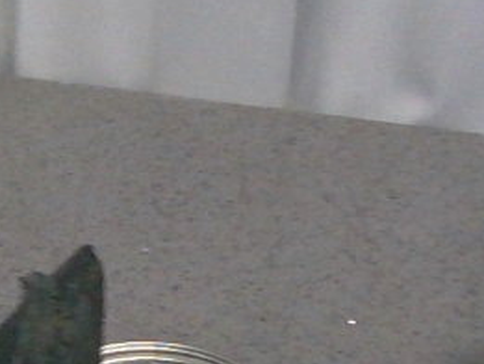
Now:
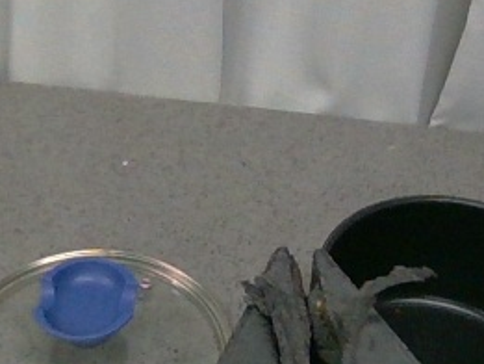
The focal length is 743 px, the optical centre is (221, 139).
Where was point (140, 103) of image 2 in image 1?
[183, 108]
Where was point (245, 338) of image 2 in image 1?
on the gripper
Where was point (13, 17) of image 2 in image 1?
out of view
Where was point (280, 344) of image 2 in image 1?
on the gripper
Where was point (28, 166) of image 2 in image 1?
[42, 201]
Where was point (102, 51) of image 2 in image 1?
[136, 41]
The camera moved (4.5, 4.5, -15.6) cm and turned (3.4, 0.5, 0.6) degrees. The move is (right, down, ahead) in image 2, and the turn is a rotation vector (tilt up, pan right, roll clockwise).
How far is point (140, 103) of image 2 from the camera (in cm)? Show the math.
Same point in image 1: (183, 108)
Lens distortion: small
Corrected for the turn = (183, 108) rotated by (-3.4, -0.5, -0.6) degrees = (176, 153)
Disparity in y = 153 - 103 = 50 px
Pixels from centre = 153 - 139 = 14 px
Depth = (focal length · move down - pixels from centre · move ahead) / disparity = (743 · 4.5 - 14 · (-15.6)) / 50 = (3343.5 - (-218.4)) / 50 = 3561.9 / 50 = 71.2 cm
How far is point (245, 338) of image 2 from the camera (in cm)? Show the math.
Same point in image 1: it moves with the camera, so can't triangulate
Estimated depth ≈ 8.0 cm
